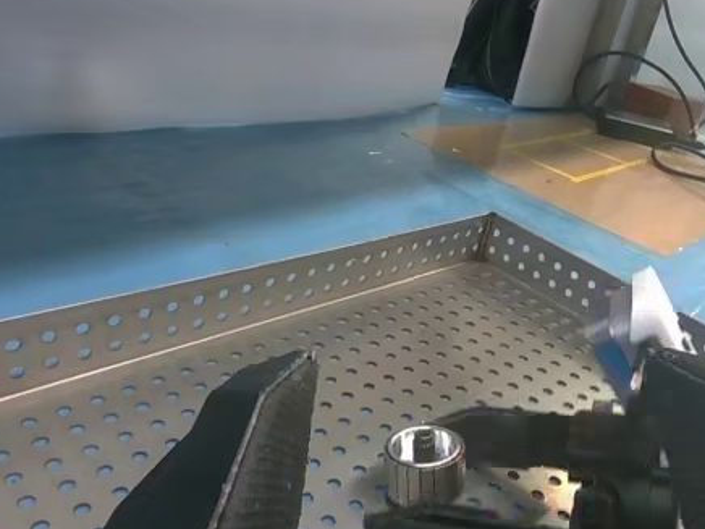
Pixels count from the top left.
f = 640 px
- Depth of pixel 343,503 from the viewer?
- roughly 25.9 cm
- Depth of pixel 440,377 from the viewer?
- roughly 35.1 cm
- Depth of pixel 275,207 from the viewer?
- roughly 52.0 cm
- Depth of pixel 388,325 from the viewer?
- roughly 38.8 cm
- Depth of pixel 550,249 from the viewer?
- roughly 44.0 cm
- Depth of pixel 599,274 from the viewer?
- roughly 41.7 cm
